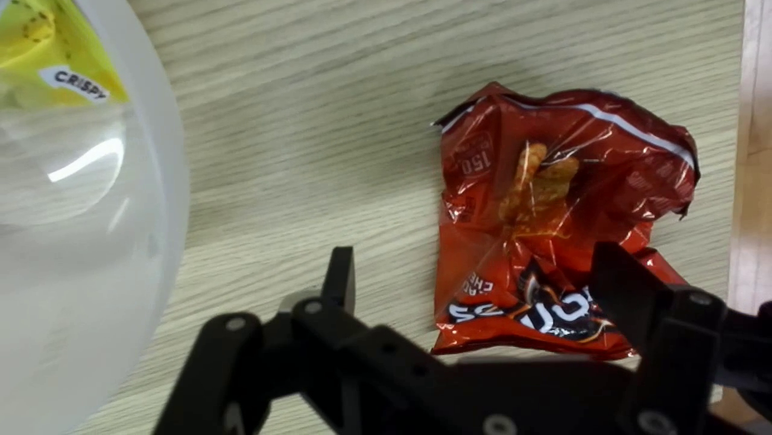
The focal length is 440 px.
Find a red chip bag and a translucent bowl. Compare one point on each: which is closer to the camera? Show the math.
Red chip bag: at (537, 205), depth ≈ 18.1 cm
Translucent bowl: at (60, 301), depth ≈ 21.3 cm
Depths: 18.1 < 21.3
Answer: red chip bag
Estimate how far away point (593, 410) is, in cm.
8.4
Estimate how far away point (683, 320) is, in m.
0.107
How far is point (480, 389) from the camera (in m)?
0.080
